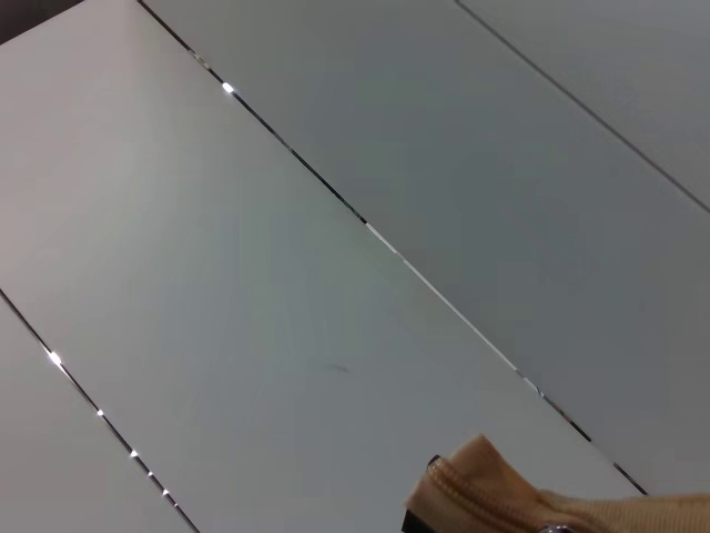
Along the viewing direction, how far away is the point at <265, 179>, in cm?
90.4cm
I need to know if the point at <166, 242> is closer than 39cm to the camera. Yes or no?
no
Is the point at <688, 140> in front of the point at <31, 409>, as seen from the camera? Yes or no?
yes
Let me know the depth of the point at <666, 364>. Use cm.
67.8cm
